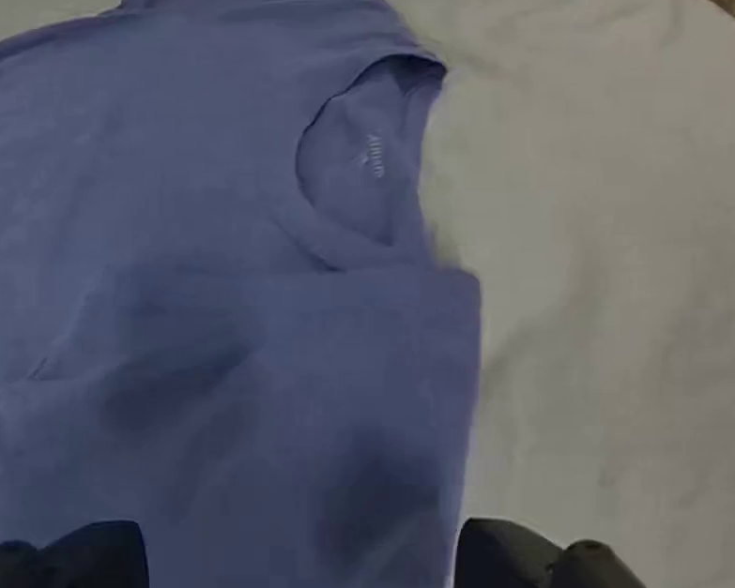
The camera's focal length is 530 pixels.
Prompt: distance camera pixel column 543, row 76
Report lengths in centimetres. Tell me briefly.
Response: I'd say 33.2 cm.

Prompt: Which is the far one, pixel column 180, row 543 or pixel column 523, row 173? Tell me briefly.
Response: Pixel column 523, row 173, I'd say.

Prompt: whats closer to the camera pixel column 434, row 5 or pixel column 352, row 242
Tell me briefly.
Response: pixel column 352, row 242

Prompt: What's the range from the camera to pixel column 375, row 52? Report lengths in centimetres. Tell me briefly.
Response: I'd say 32.6 cm.

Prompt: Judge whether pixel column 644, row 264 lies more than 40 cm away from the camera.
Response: no

